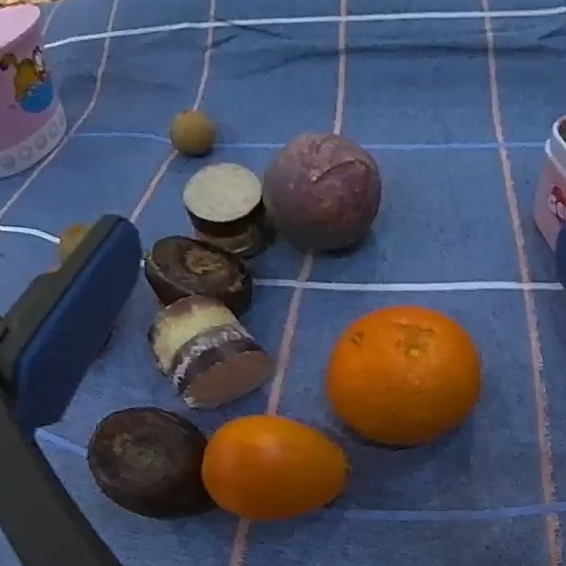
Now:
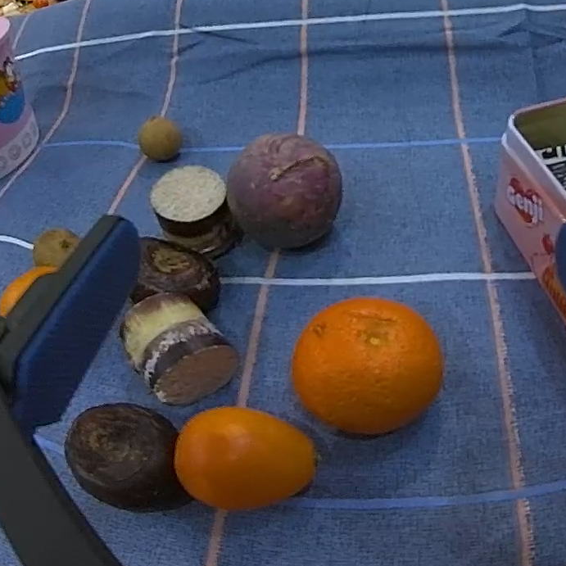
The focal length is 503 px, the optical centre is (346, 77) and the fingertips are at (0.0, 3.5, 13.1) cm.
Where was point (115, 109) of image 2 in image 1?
[146, 101]
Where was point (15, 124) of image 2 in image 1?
[42, 114]
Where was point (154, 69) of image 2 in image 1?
[187, 61]
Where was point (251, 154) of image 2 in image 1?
[289, 153]
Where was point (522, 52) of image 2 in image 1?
[562, 57]
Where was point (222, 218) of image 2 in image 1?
[256, 218]
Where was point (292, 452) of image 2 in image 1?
[321, 461]
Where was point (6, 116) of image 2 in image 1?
[34, 106]
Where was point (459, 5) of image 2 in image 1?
[499, 6]
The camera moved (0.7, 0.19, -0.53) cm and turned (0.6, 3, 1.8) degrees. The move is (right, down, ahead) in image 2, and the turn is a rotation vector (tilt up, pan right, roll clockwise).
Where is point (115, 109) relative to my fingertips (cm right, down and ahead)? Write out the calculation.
In image 1: (146, 101)
Lens distortion: too large to triangulate
Estimated depth ≈ 31.1 cm
Right of the camera ≈ -15.5 cm
Down from the camera ≈ 2.1 cm
From the fingertips = (right, down, depth) − fingertips = (-15.5, 2.1, 31.1) − (0.0, 3.5, 13.1) = (-15.5, -1.4, 18.0) cm
If I closed now, would that point be between the fingertips? no
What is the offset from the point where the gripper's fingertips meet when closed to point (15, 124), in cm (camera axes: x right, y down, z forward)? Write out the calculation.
In image 1: (42, 114)
Lens distortion: too large to triangulate
Estimated depth ≈ 26.7 cm
Right of the camera ≈ -20.9 cm
Down from the camera ≈ 3.0 cm
From the fingertips = (right, down, depth) − fingertips = (-20.9, 3.0, 26.7) − (0.0, 3.5, 13.1) = (-20.9, -0.5, 13.6) cm
If I closed now, would that point be between the fingertips? no
